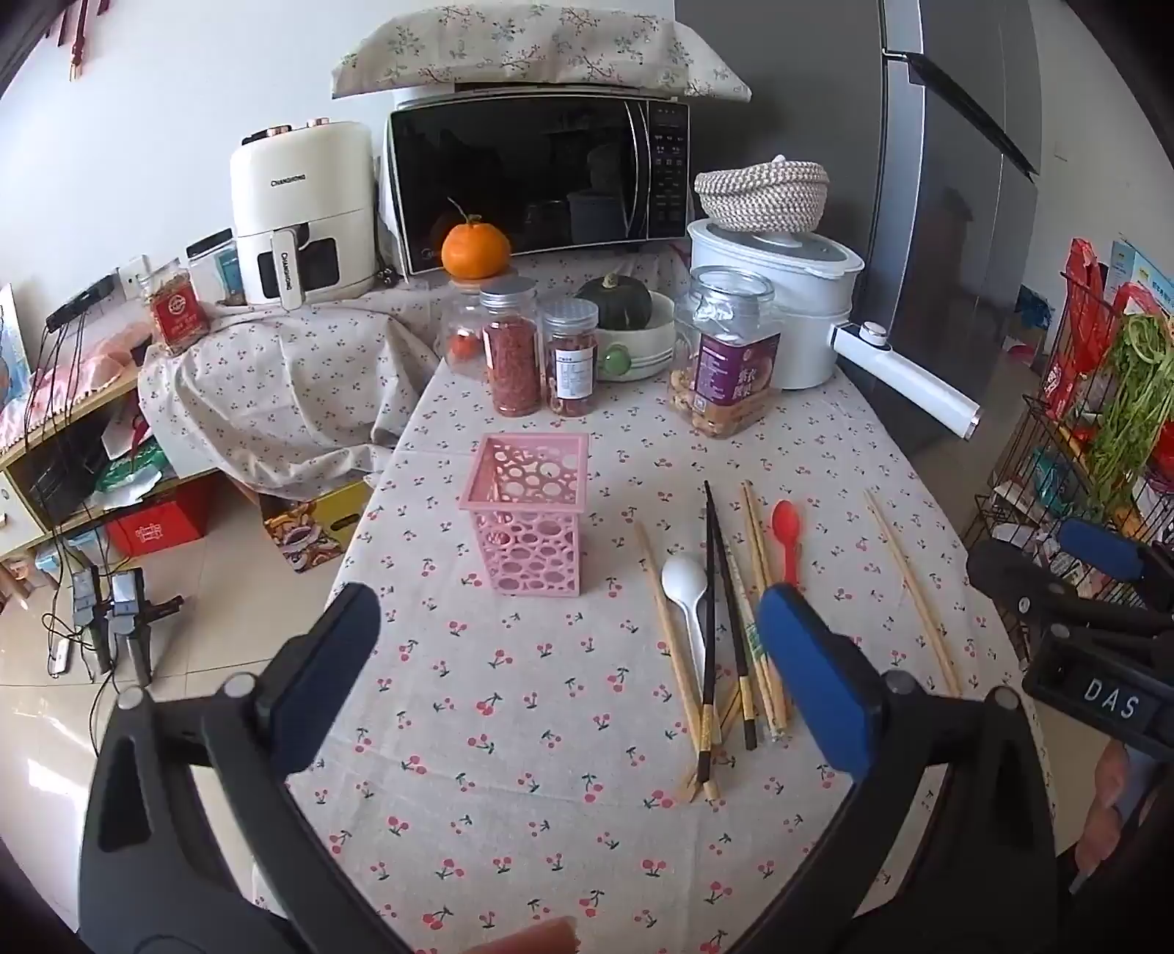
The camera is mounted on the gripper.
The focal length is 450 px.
Which is further off, the squash @ (625, 303) or the black chopstick @ (723, 561)?
the squash
How long is the pink perforated basket @ (515, 544) in actual size? In centimetres, please.
roughly 11.9 centimeters
Ignore everything else; how wide is the pink perforated basket @ (515, 544)? In centimetres, please.
roughly 6.8 centimeters
Which is the more distant of the pink perforated basket @ (515, 544) and the red spoon @ (784, 518)?
the red spoon
